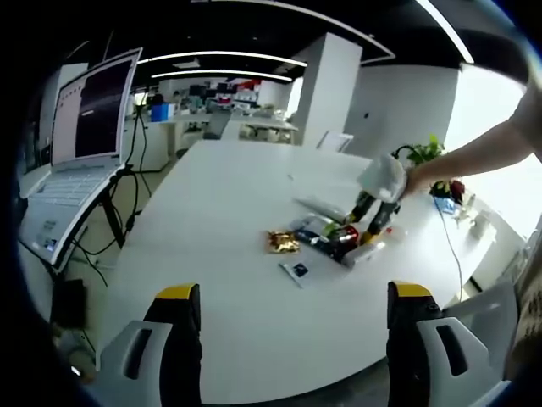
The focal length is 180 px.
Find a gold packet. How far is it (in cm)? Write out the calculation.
Location: (281, 242)
Endpoints: (268, 242), (298, 242)
Span in the image = 298 - 268 = 30 px
Physical span: about 6.0 cm
Depth = focal length * physical span / span in the image = 180 * 6.0 / 30 = 36.0 cm
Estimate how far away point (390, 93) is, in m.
2.204
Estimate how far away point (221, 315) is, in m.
0.196
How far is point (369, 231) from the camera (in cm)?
34.4
